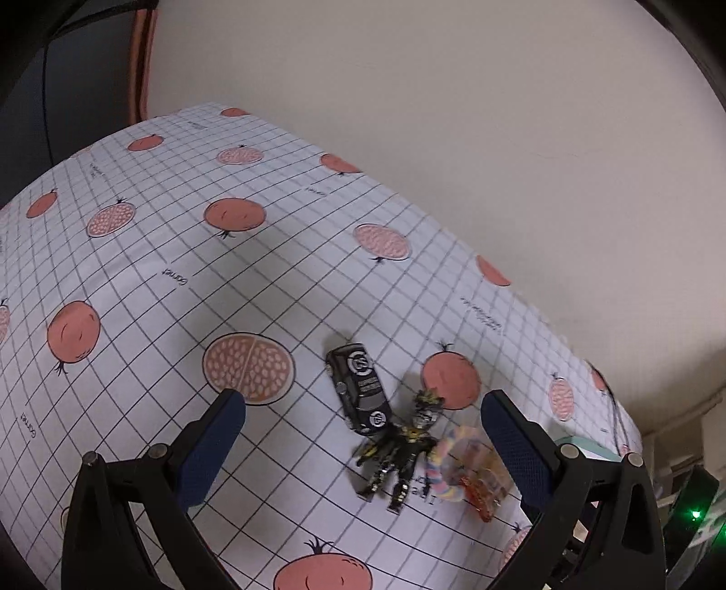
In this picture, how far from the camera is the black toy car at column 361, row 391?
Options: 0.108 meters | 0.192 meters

0.192 meters

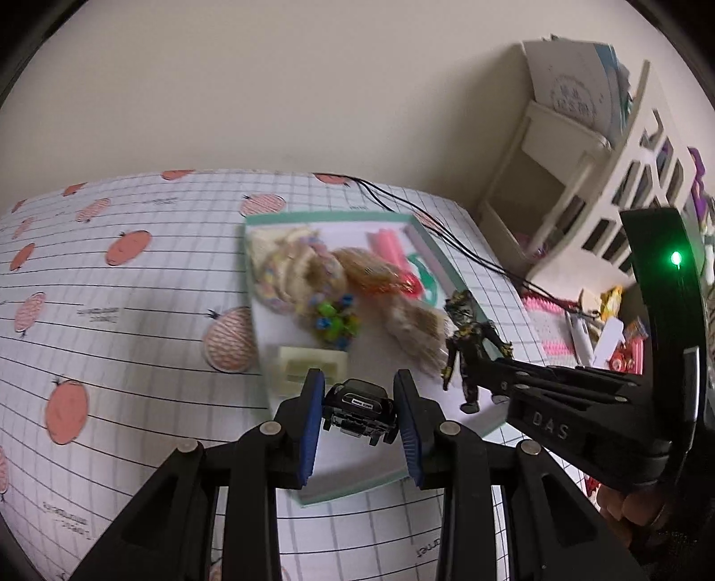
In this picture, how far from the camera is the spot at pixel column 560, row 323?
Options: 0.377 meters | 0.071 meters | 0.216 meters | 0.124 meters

0.377 meters

